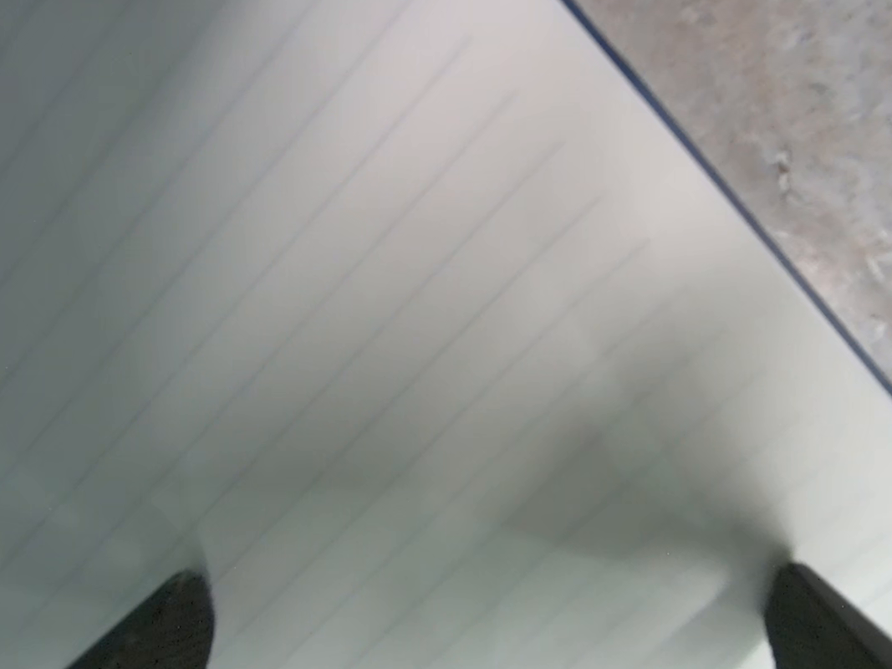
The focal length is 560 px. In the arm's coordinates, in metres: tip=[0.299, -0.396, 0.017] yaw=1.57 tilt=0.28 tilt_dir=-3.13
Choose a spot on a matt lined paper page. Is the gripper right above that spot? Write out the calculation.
Matt lined paper page: at (218, 247)
Going straight down, the gripper lands at: (490, 545)
Offset right in the image ≈ -0.044 m
Offset up in the image ≈ 0.054 m
Image right, in the arm's axes = (cos(yaw), sin(yaw)) = (cos(1.57), sin(1.57)) = (0.001, 1.000)
Image up, in the arm's axes = (-sin(yaw), cos(yaw)) = (-1.000, 0.001)
Move = offset right × image right + offset up × image up = -0.044 × (0.001, 1.000) + 0.054 × (-1.000, 0.001) = (-0.054, -0.044) m
New position = tip + move = (0.299, -0.396) + (-0.054, -0.044) = (0.245, -0.440) m
Distance to move = √((-0.054)² + (-0.044)²) = 0.070 m
Lined up (within 0.02 m)? 0.070 ≥ 0.02, so no
